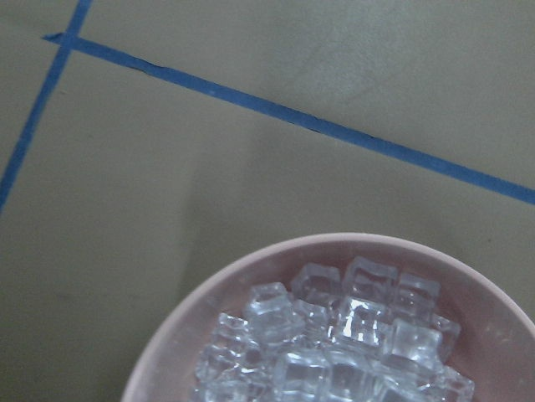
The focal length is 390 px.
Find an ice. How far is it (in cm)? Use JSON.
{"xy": [369, 280], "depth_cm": 21.2}
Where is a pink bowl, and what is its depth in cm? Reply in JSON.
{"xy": [495, 351], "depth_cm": 19.3}
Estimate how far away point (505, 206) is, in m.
0.271
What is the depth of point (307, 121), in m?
0.277
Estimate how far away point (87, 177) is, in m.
0.275
